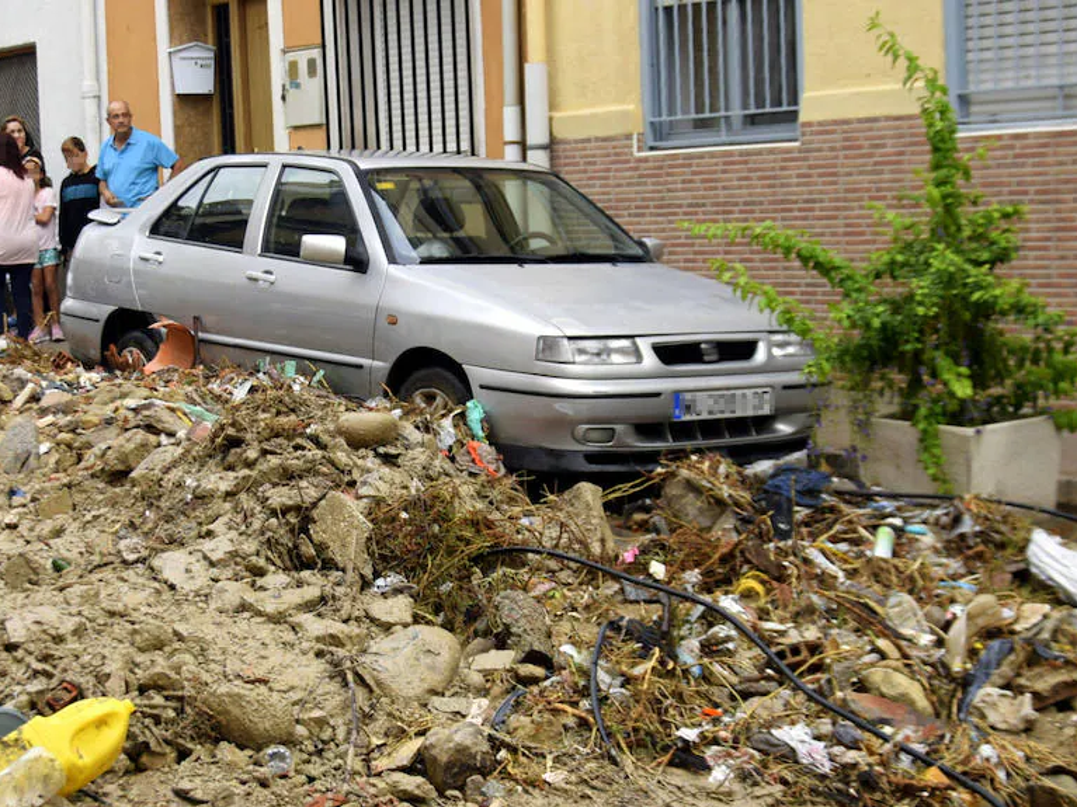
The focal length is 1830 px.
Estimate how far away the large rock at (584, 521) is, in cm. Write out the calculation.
Edge pixels: (580, 482), (604, 560)
Actual size ≈ 33.6 cm
Size in the image = √((604 − 580)² + (560 − 482)²) = 82 px
Distance from the camera = focal length × actual size ÷ size in the image = 1830 × 33.6 ÷ 82 = 749.9 cm
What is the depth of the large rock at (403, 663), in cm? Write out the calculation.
Edge pixels: (358, 662), (460, 662)
Actual size ≈ 33.5 cm
Size in the image = 460 − 358 = 102 px
Distance from the camera = focal length × actual size ÷ size in the image = 1830 × 33.5 ÷ 102 = 601.0 cm
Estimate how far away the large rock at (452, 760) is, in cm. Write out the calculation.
Edge pixels: (423, 765), (490, 744)
Actual size ≈ 20.8 cm
Size in the image = √((490 − 423)² + (765 − 744)²) = 70 px
Distance from the camera = focal length × actual size ÷ size in the image = 1830 × 20.8 ÷ 70 = 543.8 cm
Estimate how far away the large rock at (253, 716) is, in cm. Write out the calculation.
Edge pixels: (200, 704), (295, 720)
Actual size ≈ 29.4 cm
Size in the image = √((295 − 200)² + (720 − 704)²) = 96 px
Distance from the camera = focal length × actual size ÷ size in the image = 1830 × 29.4 ÷ 96 = 560.4 cm
